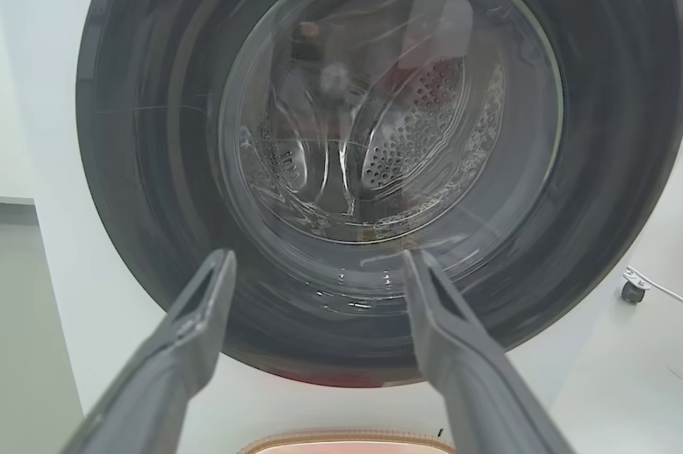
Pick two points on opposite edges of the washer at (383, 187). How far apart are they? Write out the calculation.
Physical size ≈ 56.2 cm
Opposite edges: (38, 194), (664, 182)
Apparent size = √((664 − 38)² + (194 − 182)²) = 626 px
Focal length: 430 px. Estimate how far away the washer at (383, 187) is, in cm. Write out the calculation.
Distance = focal length × physical size / apparent size = 430 × 56.2 / 626 = 38.6 cm
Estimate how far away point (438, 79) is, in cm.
37.1
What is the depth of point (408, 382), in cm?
47.2
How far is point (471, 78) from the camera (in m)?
0.370
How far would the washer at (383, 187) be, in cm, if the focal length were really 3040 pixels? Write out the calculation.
Distance = focal length × physical size / apparent size = 3040 × 56.2 / 626 = 272.9 cm
